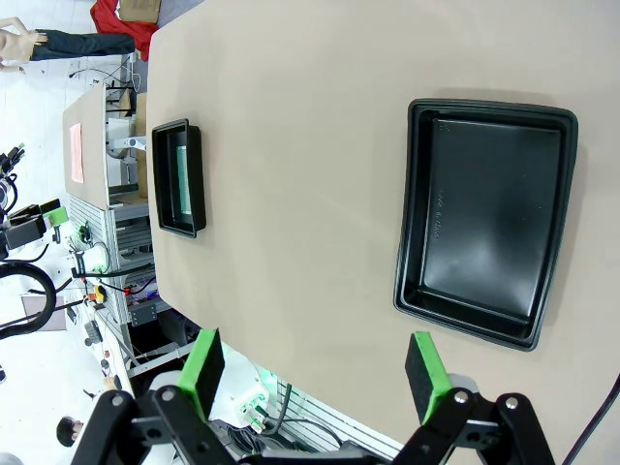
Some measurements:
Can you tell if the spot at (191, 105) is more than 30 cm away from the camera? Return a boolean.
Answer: True
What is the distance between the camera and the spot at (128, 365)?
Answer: 177.0 cm.
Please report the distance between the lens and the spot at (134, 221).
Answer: 210.7 cm.
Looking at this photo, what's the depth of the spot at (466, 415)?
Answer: 8.3 cm.
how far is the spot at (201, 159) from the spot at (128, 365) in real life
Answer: 177.0 cm.
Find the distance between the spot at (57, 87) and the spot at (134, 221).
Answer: 161.7 cm.
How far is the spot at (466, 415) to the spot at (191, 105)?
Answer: 57.4 cm.
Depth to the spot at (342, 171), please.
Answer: 36.0 cm.
